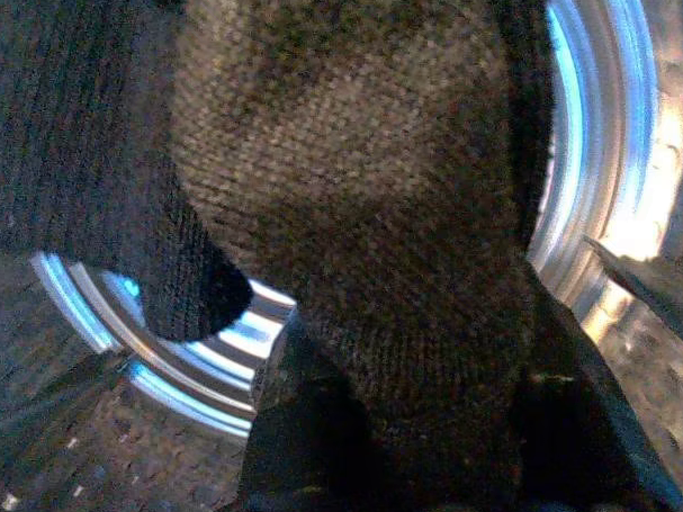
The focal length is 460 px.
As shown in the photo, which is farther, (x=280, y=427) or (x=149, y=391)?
(x=149, y=391)

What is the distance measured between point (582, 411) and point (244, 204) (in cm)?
5.0

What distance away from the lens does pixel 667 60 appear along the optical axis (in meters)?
0.365

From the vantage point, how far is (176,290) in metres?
0.066

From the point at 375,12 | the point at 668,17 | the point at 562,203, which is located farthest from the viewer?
the point at 562,203

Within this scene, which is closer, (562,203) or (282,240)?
(282,240)

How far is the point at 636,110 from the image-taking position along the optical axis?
0.393 m

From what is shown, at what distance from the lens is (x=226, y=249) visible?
5.5cm

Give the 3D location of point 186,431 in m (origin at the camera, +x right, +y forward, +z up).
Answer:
(-0.154, 0.451, -0.174)

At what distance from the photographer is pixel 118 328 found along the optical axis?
1.523 feet

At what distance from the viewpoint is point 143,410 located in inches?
17.45

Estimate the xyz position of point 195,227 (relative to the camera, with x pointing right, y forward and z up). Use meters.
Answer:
(-0.021, 0.064, 0.004)

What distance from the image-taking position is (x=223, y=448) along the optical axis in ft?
1.514

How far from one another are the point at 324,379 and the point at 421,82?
0.039 metres

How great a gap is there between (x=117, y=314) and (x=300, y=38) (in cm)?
48.1

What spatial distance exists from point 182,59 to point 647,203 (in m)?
0.459

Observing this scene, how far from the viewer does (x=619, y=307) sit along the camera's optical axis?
421 millimetres

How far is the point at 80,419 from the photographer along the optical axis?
0.412m

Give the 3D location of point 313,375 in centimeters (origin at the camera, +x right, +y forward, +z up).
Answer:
(-0.4, 6.1, -1.6)

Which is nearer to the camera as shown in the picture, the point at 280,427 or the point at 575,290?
the point at 280,427

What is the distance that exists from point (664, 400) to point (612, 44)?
0.290m

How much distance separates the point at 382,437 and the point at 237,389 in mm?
448

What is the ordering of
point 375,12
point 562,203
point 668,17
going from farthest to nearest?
point 562,203 → point 668,17 → point 375,12
